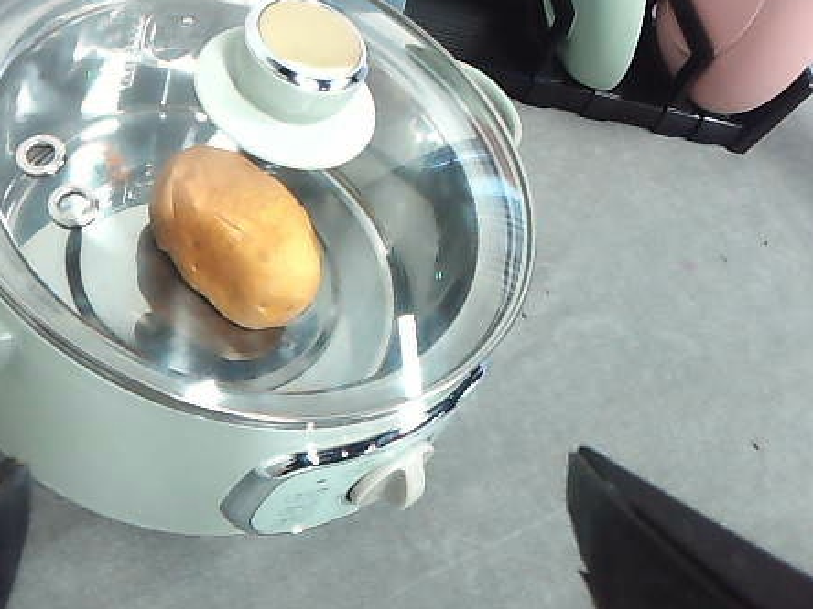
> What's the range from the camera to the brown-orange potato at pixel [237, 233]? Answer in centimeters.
35.8 centimeters.
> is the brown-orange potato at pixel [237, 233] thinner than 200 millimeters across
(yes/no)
Yes.
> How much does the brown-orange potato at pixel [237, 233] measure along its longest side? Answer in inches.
3.6 inches.
